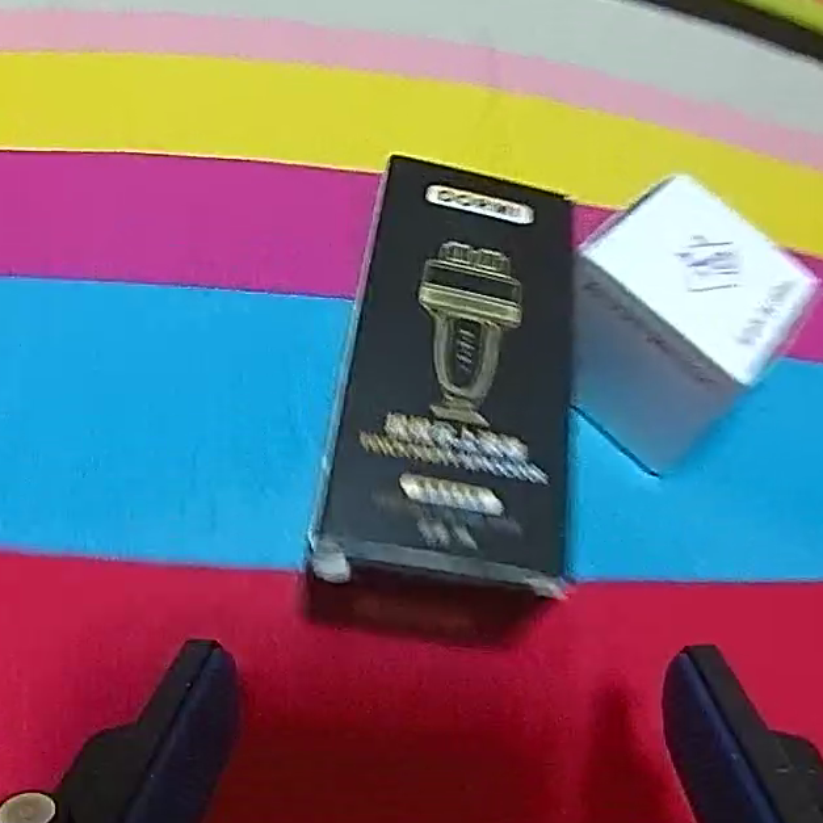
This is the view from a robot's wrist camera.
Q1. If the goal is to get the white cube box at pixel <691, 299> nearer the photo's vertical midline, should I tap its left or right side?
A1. right

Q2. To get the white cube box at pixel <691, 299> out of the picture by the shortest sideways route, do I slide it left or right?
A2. right

